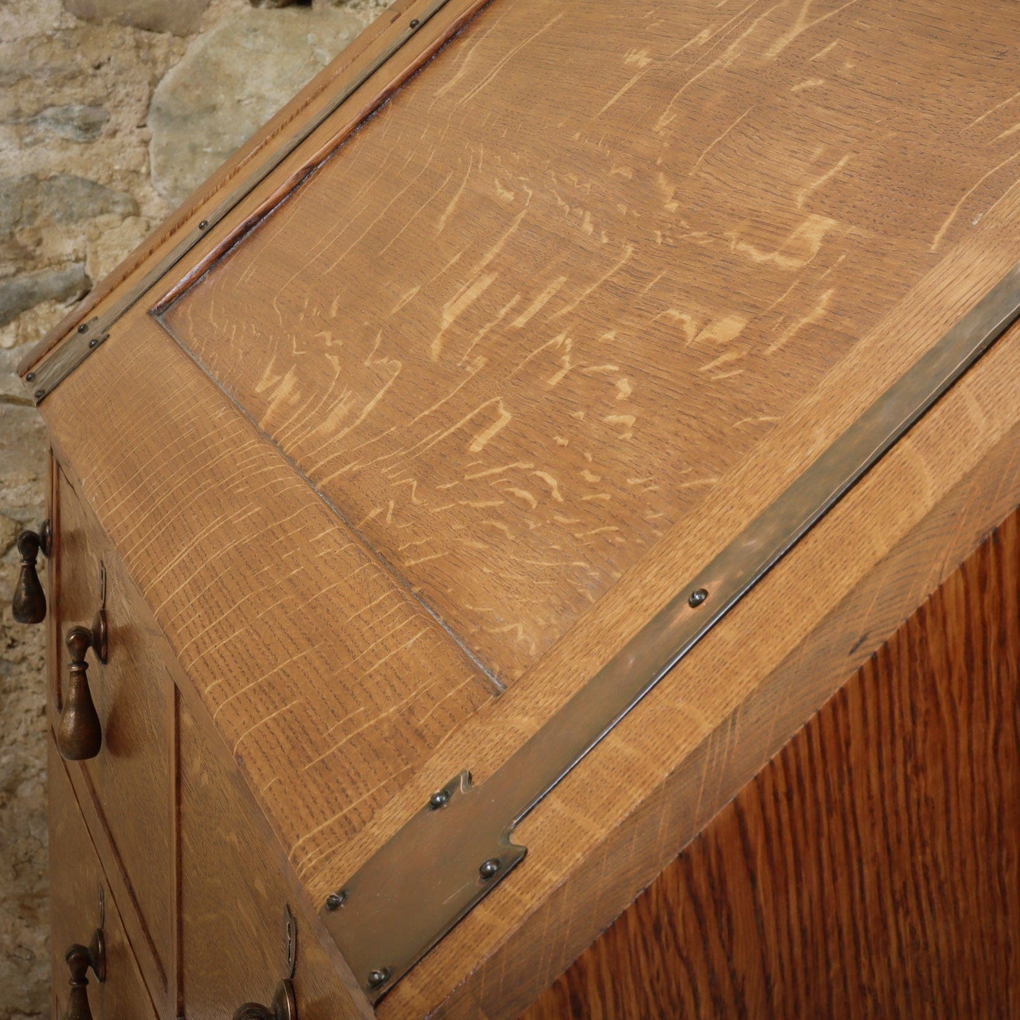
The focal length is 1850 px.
Looking through the camera, the teardrop drawer pull at (80,692) is about eighty centimetres away.
